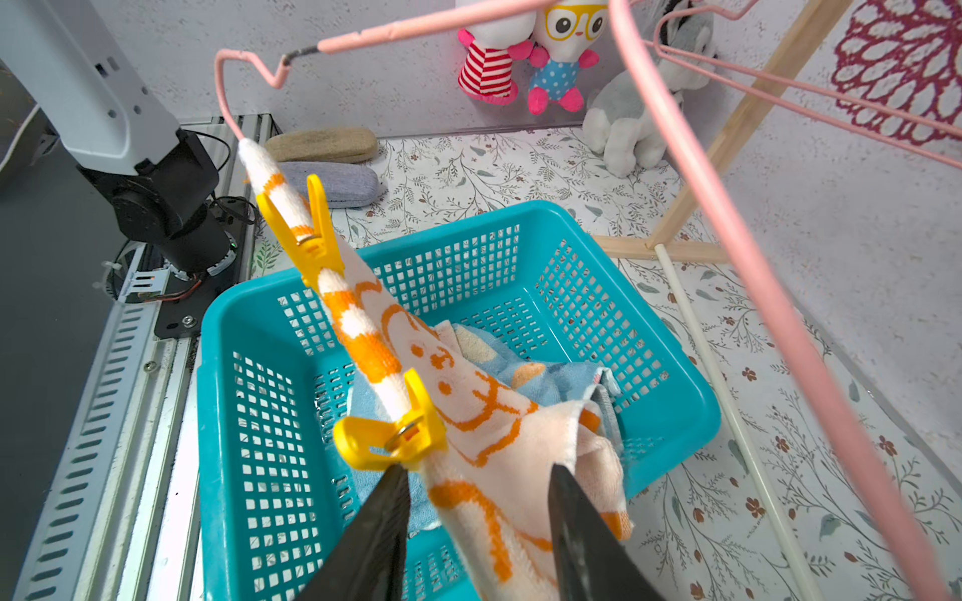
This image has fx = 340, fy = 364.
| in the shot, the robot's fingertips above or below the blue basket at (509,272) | Below |
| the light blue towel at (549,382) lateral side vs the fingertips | Right |
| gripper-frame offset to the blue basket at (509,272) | Right: 3.6 centimetres; down: 7.6 centimetres; forward: 32.3 centimetres |
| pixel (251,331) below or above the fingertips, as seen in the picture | Above |
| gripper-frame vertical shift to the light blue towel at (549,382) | Down: 10.1 centimetres |
